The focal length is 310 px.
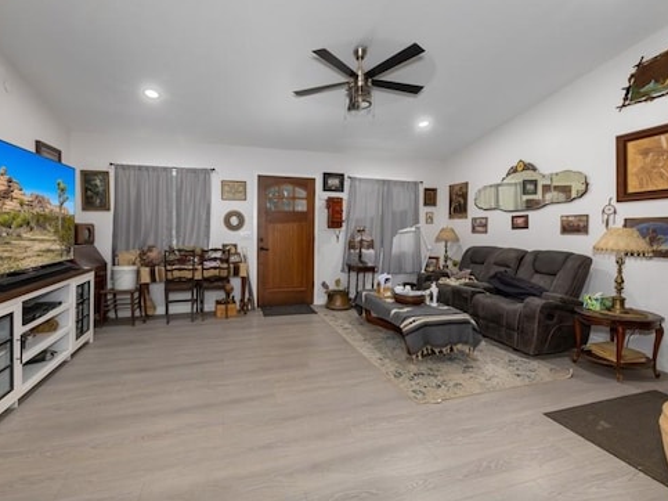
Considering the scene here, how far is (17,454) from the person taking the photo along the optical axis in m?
1.61

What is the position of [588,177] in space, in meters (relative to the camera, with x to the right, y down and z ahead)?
(2.80, -0.83, 3.74)

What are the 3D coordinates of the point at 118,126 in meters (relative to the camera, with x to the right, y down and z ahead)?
(-2.87, -1.64, 3.81)

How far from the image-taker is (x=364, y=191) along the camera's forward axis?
5.25 metres

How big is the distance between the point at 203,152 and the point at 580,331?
4894 millimetres

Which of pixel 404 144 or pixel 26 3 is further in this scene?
pixel 404 144

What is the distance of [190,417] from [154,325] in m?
2.23

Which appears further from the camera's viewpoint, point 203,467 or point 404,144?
point 404,144

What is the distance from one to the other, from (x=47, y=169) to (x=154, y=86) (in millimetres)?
1339

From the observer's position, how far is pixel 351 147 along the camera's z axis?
16.3ft

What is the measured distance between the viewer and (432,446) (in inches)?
76.6

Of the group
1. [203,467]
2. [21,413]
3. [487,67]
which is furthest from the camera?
[487,67]

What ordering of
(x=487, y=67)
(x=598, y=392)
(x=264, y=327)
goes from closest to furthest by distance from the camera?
(x=598, y=392) < (x=487, y=67) < (x=264, y=327)

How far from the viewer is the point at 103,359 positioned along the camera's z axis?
9.22ft

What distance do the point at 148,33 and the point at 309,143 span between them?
2.59 m

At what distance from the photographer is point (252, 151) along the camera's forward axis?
466 centimetres

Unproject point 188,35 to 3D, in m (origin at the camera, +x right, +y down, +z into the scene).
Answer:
(-1.25, -1.83, 2.45)

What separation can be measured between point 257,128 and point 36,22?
2.33 metres

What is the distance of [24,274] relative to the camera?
2156mm

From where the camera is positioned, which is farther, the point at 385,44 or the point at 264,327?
the point at 264,327

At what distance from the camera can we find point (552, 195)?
4.14 meters

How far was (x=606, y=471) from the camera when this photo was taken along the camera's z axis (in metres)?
1.86

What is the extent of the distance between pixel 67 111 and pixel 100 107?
436mm
